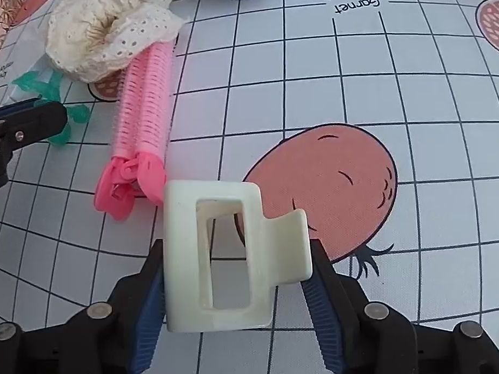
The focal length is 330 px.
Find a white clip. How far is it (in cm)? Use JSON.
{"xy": [277, 244], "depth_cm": 10.5}
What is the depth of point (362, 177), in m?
0.136
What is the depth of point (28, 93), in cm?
18.0
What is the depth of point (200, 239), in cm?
10.7
